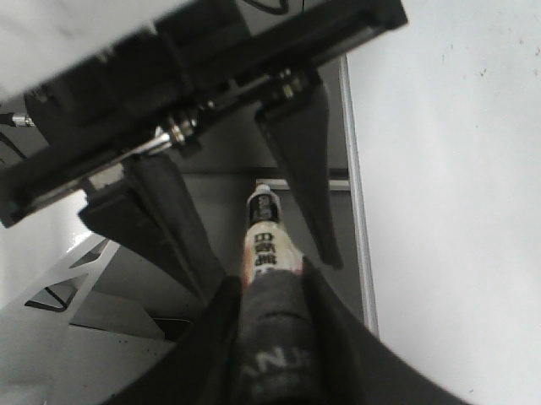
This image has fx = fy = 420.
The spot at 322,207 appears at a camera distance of 17.0 centimeters.
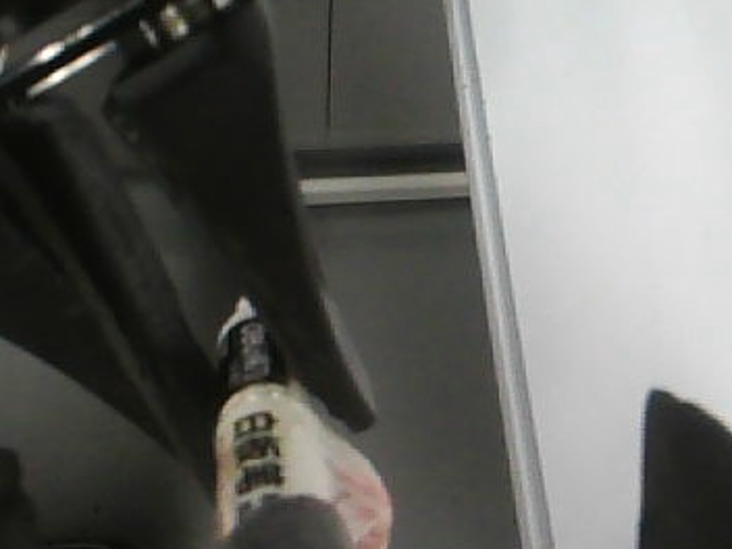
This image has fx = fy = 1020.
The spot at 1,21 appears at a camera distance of 12.6 centimeters.
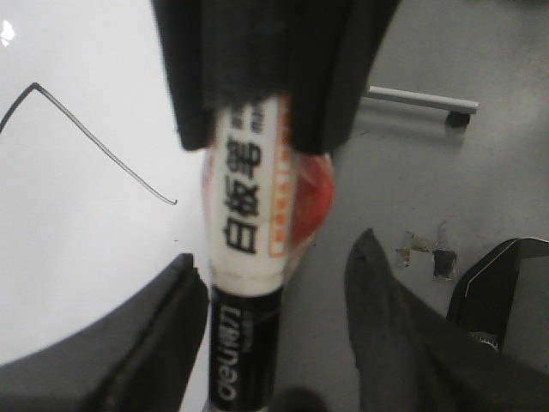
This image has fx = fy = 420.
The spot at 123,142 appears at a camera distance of 32.7 centimeters.
